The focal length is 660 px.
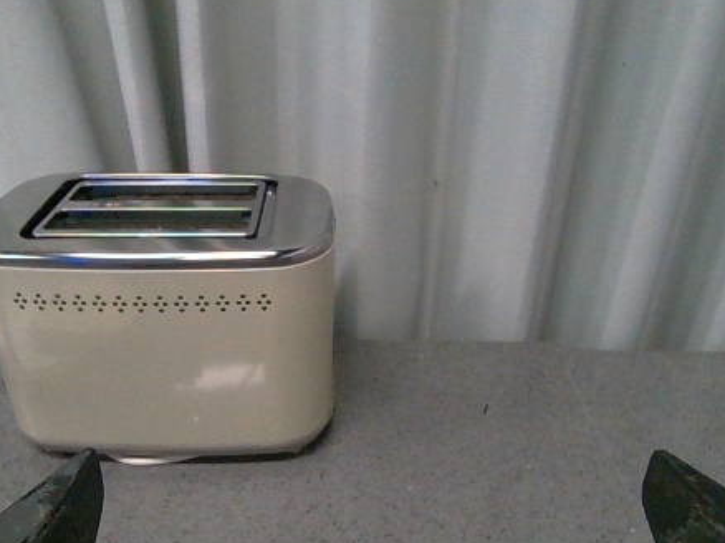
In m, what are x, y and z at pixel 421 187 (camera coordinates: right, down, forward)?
(0.055, -0.079, 0.645)

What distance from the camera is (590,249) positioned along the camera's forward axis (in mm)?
671

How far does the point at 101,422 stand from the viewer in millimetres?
467

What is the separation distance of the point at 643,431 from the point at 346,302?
291mm

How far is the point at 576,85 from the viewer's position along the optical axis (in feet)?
1.892

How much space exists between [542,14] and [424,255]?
9.61 inches

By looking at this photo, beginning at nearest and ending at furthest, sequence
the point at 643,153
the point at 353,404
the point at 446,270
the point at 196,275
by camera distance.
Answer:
1. the point at 196,275
2. the point at 353,404
3. the point at 643,153
4. the point at 446,270

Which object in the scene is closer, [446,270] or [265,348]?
[265,348]

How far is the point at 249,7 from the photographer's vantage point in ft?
1.875

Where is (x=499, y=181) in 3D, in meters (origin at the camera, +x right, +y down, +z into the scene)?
(0.122, -0.081, 0.617)

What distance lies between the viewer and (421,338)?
71.4 cm

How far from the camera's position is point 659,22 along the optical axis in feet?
1.872

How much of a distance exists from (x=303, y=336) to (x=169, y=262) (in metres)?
0.106

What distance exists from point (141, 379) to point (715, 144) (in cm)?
52.8

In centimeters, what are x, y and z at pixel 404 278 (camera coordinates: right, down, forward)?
(4.2, 0.8, 67.5)

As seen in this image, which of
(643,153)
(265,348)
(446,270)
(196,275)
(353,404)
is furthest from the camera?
(446,270)

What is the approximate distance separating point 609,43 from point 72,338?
1.615 feet

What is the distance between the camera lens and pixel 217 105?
587 mm

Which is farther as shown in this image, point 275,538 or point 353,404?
point 353,404

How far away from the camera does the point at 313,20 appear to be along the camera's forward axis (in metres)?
0.577

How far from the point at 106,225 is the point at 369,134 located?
0.819ft

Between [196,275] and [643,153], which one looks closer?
[196,275]

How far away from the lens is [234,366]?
1.473ft
